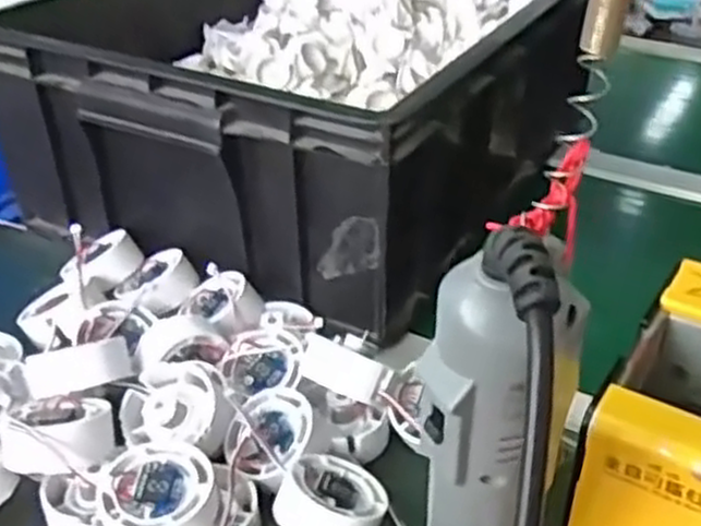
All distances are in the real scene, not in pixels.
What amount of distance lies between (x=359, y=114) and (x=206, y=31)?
37.7cm

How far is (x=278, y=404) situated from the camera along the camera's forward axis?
0.47 meters

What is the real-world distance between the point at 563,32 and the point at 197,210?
1.160ft

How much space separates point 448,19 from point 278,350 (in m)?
0.36

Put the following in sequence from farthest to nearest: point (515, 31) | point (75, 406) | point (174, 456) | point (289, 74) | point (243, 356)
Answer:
1. point (289, 74)
2. point (515, 31)
3. point (243, 356)
4. point (75, 406)
5. point (174, 456)

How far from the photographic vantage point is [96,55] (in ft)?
1.83

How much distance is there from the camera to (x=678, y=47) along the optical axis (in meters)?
1.03

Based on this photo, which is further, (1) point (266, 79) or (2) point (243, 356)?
(1) point (266, 79)

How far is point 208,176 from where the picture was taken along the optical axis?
617 millimetres

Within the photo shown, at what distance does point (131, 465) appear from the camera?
0.41m

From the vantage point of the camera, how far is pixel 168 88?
21.13 inches

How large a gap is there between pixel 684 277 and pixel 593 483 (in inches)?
4.26

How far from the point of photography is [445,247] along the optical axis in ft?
2.08

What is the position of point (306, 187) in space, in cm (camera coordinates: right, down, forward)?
(-2.6, -4.6, 51.7)

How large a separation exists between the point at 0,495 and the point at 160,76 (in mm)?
261

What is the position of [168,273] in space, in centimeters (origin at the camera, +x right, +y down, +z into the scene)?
(-12.3, 0.7, 57.4)

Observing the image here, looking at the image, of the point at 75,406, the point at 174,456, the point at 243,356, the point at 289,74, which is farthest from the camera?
the point at 289,74

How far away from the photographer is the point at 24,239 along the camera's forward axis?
2.216 ft

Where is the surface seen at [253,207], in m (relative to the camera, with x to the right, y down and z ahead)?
(-0.063, -0.036, 0.555)

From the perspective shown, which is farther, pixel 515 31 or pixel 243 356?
pixel 515 31

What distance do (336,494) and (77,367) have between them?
0.16 meters

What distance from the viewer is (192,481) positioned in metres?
0.41
